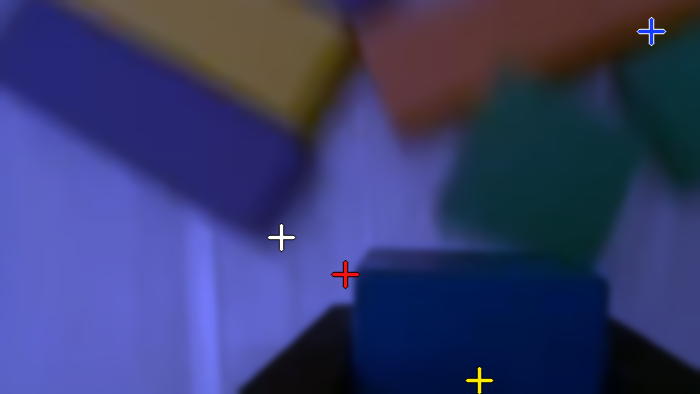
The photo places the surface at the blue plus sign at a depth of 14.3 cm.
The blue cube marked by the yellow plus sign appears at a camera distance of 8.0 cm.
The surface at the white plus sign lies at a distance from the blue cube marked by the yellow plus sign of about 8.4 cm.
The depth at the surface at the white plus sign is 15.7 cm.
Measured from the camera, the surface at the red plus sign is 15.4 cm away.
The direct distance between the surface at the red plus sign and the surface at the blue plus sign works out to 8.2 cm.
